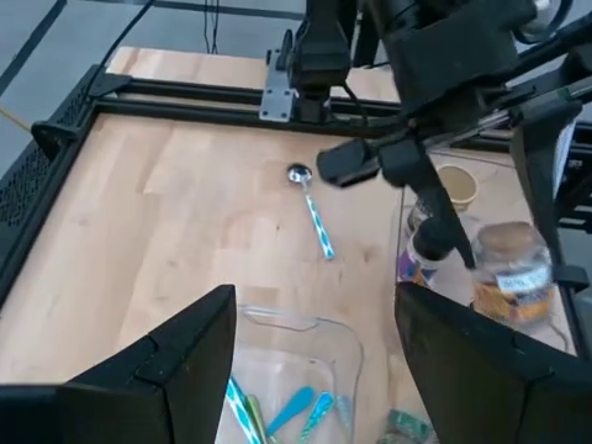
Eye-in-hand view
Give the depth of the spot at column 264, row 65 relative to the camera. Maybe 747 mm.
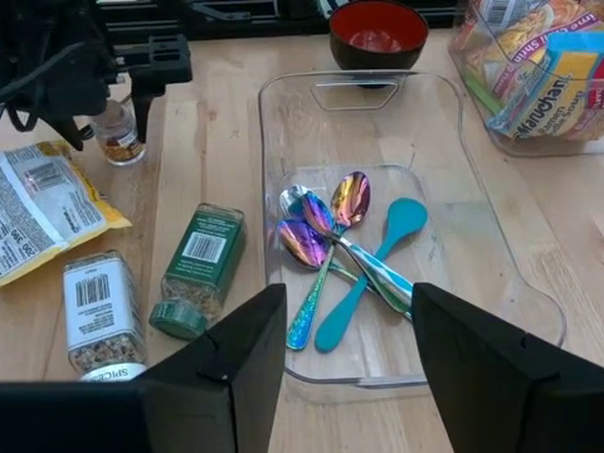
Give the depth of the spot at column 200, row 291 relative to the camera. Maybe 302 mm.
